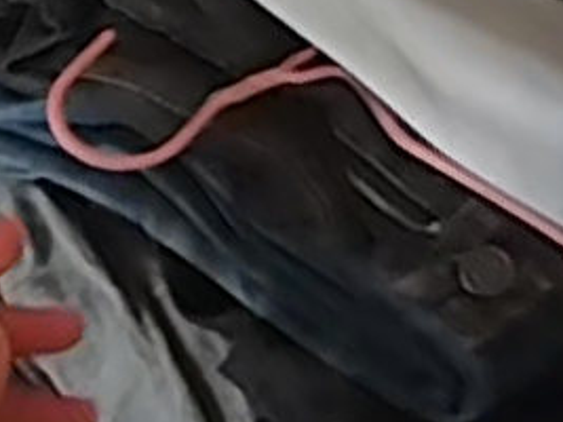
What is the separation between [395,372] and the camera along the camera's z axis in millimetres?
509

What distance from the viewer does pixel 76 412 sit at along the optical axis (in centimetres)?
45.4

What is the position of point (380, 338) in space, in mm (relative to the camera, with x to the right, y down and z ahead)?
(34, 44, 510)

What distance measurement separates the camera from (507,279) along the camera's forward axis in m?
0.49

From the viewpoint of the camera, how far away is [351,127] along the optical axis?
49.8cm

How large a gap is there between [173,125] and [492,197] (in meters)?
0.11

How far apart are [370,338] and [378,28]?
109 millimetres

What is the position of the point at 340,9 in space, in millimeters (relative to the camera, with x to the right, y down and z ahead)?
(20, -67, 483)

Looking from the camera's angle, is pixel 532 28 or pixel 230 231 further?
pixel 230 231

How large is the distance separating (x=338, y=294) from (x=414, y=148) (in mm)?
62

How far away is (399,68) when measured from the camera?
47.8 cm

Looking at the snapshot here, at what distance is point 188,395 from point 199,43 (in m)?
0.18

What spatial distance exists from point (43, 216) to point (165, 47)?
150mm

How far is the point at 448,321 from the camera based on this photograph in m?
0.49

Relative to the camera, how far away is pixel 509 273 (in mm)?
490

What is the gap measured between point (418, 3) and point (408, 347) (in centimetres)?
11.8

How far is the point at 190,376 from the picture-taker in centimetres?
62.4

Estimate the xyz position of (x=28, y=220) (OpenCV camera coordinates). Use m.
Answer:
(-0.113, 0.004, 0.642)

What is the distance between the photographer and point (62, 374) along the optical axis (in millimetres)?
647
